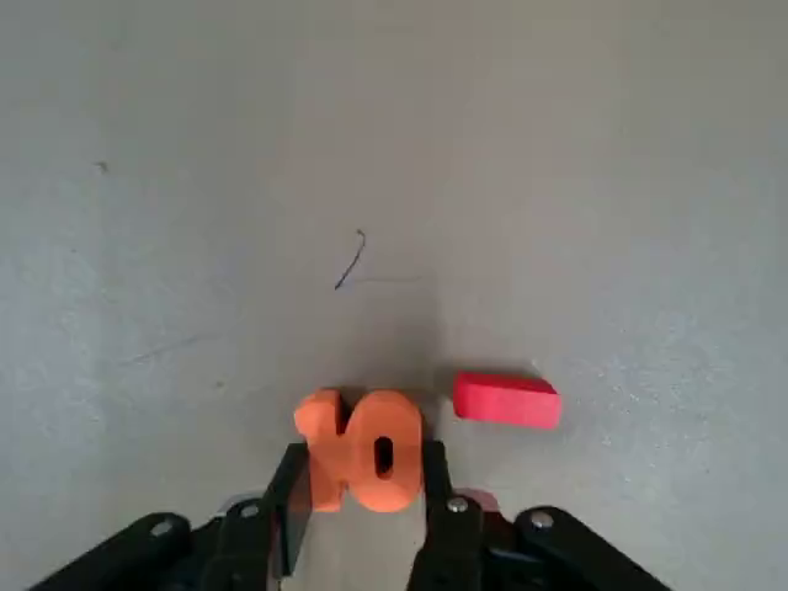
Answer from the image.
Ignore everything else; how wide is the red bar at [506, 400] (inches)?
Somewhere near 0.6 in.
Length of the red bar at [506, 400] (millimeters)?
I'd put the red bar at [506, 400] at 32 mm.
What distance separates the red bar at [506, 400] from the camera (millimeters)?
It's roughly 144 mm from the lens.
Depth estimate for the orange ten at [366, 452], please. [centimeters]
About 14.8 cm from the camera.
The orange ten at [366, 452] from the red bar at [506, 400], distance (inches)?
Around 1.8 in, point to point.
